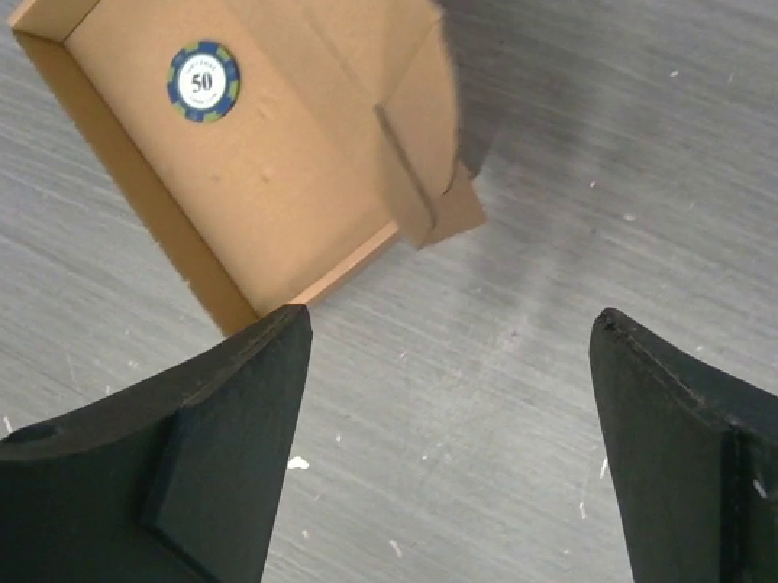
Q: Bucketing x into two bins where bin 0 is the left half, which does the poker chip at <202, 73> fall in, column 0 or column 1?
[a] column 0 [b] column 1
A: [a] column 0
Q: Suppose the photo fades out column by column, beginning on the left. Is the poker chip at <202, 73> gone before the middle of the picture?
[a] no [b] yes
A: [b] yes
